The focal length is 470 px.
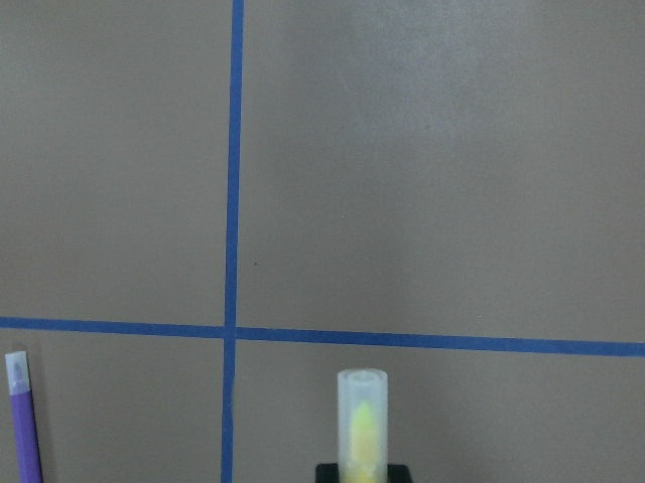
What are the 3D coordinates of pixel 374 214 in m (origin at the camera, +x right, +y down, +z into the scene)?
(0.041, -0.020, 0.366)

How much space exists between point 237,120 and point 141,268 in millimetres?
150

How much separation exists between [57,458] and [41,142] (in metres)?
0.281

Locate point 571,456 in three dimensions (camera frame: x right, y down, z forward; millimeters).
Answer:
(183, 159, 340)

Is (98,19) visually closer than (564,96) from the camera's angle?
No

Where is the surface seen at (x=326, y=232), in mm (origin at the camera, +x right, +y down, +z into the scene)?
(3, -6, 372)

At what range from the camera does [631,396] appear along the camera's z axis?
0.334 meters

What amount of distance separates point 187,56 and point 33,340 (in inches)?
11.20

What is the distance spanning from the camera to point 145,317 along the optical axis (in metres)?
0.396

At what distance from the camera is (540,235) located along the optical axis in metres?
0.346

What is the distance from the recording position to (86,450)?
403 millimetres

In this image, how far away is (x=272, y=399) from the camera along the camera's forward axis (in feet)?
1.236

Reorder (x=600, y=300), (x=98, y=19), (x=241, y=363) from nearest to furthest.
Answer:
(x=600, y=300), (x=241, y=363), (x=98, y=19)

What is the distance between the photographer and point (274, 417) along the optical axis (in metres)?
0.376

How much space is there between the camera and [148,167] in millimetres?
398

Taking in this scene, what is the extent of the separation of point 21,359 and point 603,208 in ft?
1.615

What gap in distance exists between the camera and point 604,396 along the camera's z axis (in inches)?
13.26

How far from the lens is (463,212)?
0.355 meters

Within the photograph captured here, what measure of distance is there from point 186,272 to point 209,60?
0.179m

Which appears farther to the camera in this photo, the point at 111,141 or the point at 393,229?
the point at 111,141

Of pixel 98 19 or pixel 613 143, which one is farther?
pixel 98 19

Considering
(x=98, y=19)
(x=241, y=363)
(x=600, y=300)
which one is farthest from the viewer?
(x=98, y=19)

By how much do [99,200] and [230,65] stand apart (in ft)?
0.534
